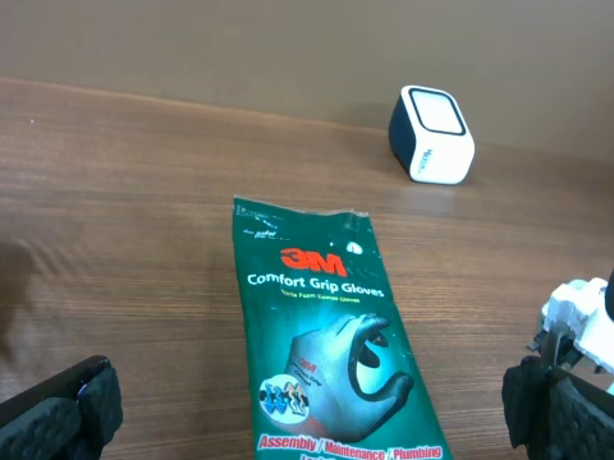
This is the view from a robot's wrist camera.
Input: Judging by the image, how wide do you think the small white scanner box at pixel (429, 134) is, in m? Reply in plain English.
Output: To fit around the small white scanner box at pixel (429, 134), the fingers should spread 0.109 m.
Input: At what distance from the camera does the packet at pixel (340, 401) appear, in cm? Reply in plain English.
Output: Looking through the camera, the packet at pixel (340, 401) is about 24.9 cm away.
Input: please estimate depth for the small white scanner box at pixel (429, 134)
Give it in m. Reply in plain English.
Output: From where the picture was taken, the small white scanner box at pixel (429, 134) is about 0.524 m away.
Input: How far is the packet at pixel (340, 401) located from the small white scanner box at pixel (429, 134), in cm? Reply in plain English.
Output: A string stretched from the packet at pixel (340, 401) to the small white scanner box at pixel (429, 134) would measure 37.8 cm.
